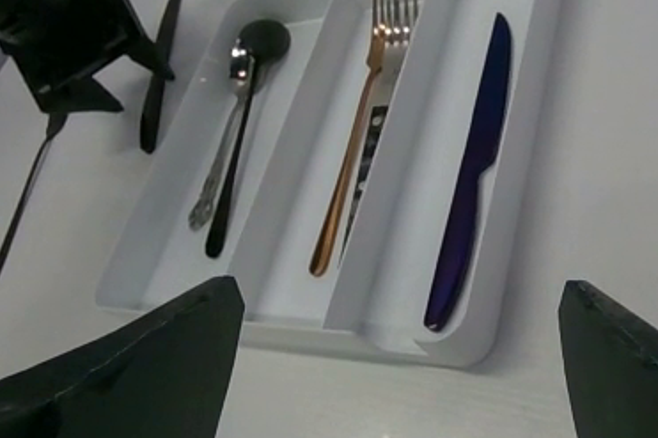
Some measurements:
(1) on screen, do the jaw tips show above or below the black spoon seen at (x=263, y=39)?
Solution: below
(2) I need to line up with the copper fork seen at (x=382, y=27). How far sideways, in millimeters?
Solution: left by 26
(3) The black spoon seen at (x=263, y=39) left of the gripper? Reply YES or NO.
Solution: YES
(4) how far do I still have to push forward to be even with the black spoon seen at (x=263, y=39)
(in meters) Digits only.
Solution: 0.357
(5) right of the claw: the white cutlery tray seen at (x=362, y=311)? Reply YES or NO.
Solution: NO
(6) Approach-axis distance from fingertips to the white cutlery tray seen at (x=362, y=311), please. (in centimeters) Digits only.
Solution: 11.8
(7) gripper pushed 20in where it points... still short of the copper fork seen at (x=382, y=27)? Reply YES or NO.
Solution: NO
